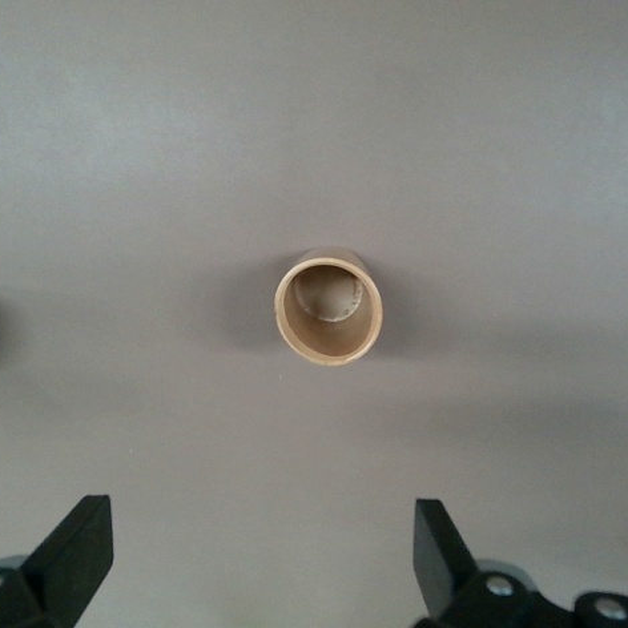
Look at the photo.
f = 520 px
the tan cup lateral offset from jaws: Right: 39 mm.
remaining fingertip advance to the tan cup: 343 mm.
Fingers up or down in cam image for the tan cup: Up.
